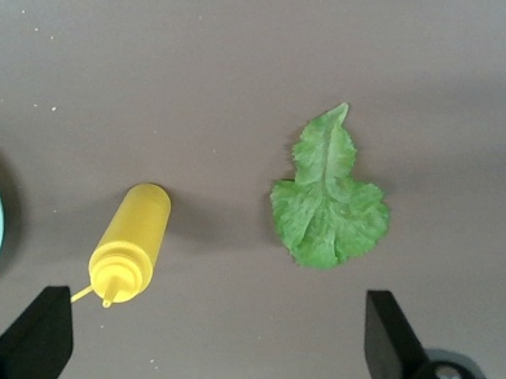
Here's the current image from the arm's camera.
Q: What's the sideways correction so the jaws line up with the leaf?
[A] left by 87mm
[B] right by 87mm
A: [B]
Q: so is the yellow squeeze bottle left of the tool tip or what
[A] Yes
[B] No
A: [A]
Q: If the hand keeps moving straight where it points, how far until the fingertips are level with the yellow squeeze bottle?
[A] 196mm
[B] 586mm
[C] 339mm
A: [A]
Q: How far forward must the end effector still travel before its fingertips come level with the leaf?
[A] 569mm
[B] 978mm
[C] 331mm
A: [C]
